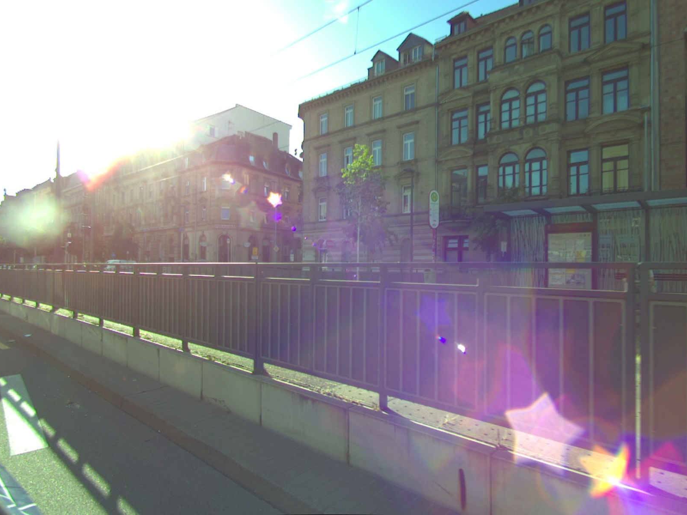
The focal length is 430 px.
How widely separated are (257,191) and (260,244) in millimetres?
6423

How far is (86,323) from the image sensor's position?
7.08m

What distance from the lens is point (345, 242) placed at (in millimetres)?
35614

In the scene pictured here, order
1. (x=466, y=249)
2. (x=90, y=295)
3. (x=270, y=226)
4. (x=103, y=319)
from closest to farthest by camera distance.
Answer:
1. (x=103, y=319)
2. (x=90, y=295)
3. (x=466, y=249)
4. (x=270, y=226)

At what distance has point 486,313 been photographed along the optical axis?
11676mm

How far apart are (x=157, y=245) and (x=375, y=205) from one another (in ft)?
162

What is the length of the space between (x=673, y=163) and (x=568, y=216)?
1349cm

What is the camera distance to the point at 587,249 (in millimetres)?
12196

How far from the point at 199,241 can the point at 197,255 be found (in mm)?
1680

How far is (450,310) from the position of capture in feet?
40.6

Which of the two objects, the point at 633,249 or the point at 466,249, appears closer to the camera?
the point at 633,249

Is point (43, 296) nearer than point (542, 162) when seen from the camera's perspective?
Yes

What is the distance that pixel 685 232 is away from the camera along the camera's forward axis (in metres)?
11.0

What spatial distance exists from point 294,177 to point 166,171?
679 inches

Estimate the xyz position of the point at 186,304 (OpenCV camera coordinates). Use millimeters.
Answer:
(-1706, 495, 4601)

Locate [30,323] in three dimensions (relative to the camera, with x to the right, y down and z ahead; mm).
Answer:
(-6913, 1421, 9287)

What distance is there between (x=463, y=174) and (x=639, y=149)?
9825 millimetres

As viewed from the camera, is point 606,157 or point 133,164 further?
point 133,164

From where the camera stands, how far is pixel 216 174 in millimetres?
49229

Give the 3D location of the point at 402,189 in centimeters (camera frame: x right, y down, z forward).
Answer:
(438, -494, 3227)

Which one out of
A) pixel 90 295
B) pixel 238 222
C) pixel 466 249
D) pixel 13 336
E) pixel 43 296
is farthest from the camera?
pixel 238 222

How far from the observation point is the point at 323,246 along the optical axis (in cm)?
4389

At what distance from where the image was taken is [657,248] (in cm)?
1131
